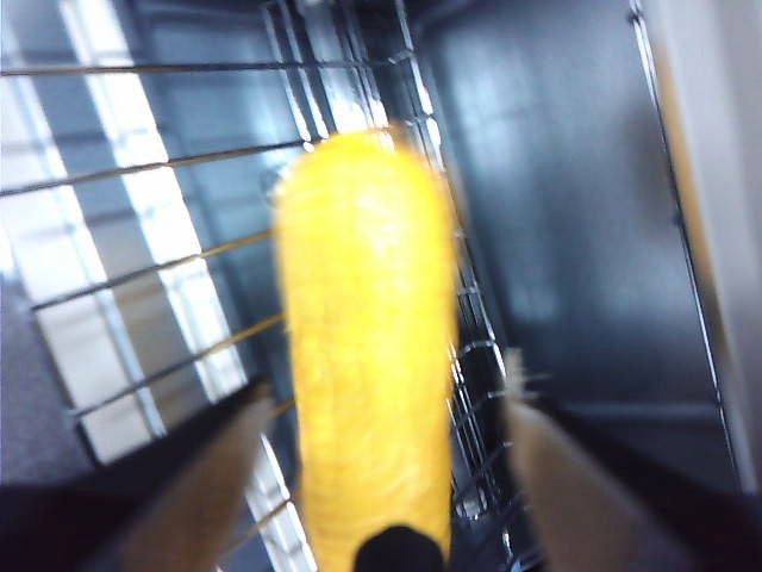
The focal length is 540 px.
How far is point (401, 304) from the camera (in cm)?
13.0
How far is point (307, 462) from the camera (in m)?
0.134
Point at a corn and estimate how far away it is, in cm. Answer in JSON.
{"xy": [370, 359], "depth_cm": 13.0}
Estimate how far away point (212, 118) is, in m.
0.226
